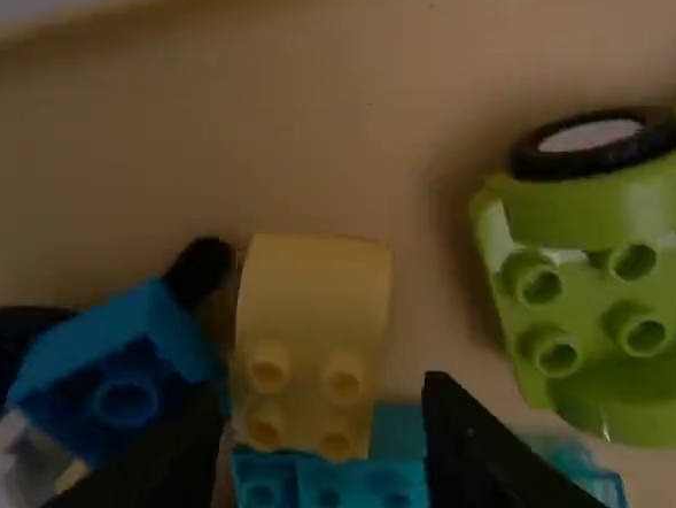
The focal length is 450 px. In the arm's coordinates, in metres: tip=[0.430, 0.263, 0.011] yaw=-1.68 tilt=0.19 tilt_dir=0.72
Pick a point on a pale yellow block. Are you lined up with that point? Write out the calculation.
Pale yellow block: at (311, 302)
Spot straight below the gripper: (323, 399)
Error right in the picture ≈ -0.003 m
Error up in the picture ≈ 0.021 m
Picture right, in the arm's axes = (cos(yaw), sin(yaw)) = (cos(-1.68), sin(-1.68)) = (-0.109, -0.994)
Picture up, in the arm's axes = (-sin(yaw), cos(yaw)) = (0.994, -0.109)
Move = error right × picture right + error up × picture up = -0.003 × (-0.109, -0.994) + 0.021 × (0.994, -0.109) = (0.021, 0.001) m
Target = tip + move = (0.430, 0.263) + (0.021, 0.001) = (0.451, 0.264) m
Length of the move = √(0.021² + 0.001²) = 0.021 m
Lined up (within 0.02 m)? 0.021 ≥ 0.02, so no
